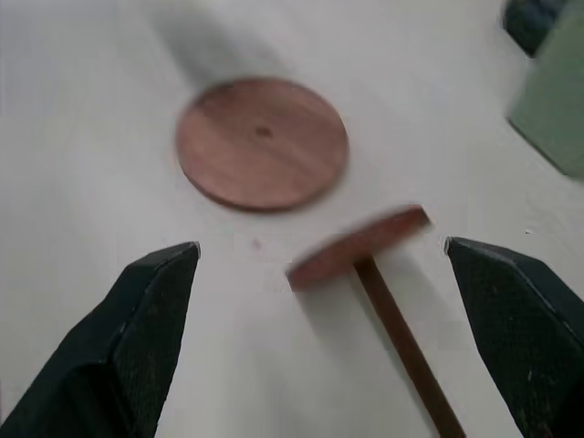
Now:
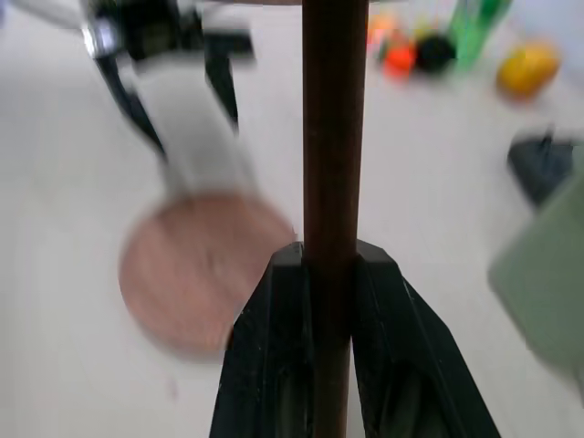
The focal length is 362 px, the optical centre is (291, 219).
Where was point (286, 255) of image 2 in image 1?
on the gripper
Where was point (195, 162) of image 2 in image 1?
[214, 56]
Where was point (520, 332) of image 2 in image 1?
[542, 160]
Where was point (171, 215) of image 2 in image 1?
[208, 102]
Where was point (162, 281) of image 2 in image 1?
[220, 157]
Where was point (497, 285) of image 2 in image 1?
[518, 123]
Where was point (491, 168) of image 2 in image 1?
[489, 31]
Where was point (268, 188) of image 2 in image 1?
[291, 71]
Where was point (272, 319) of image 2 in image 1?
on the gripper
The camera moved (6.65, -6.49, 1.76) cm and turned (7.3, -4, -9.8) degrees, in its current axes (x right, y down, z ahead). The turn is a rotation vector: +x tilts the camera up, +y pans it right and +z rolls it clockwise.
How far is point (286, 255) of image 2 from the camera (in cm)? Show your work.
Match in image 1: it moves with the camera, so can't triangulate
Estimated depth ~ 8.7 cm
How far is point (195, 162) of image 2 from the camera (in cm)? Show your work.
Match in image 1: (214, 56)
Lens distortion: small
Corrected for the turn = (214, 56) rotated by (-7.3, 4, 9.8) degrees = (266, 102)
Disparity in x = 266 - 195 = 71 px
Pixels from centre = 266 - 291 = -25 px
Depth = (focal length * move right - pixels from centre * move ahead) / disparity = (362 * 6.65 - (-25) * 1.76) / 71 = (2407.3 - (-44)) / 71 = 2451.3 / 71 = 34.5 cm
